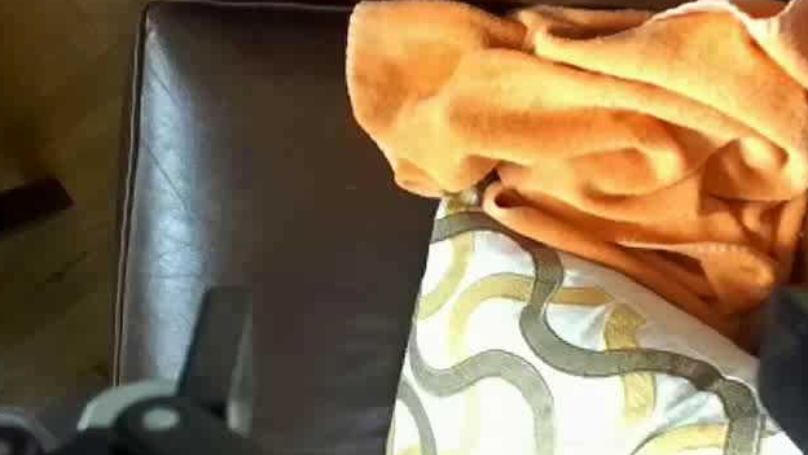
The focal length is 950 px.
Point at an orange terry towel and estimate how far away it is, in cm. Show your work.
Location: (645, 125)
Endpoints: (654, 15), (671, 299)
Apparent size = sqrt((671 - 654)**2 + (299 - 15)**2) = 285 px
Actual size ~ 20.2 cm
Depth = focal length * actual size / apparent size = 950 * 20.2 / 285 = 67.3 cm
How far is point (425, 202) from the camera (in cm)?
80.8
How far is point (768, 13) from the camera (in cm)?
58.0
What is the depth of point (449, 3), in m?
0.736
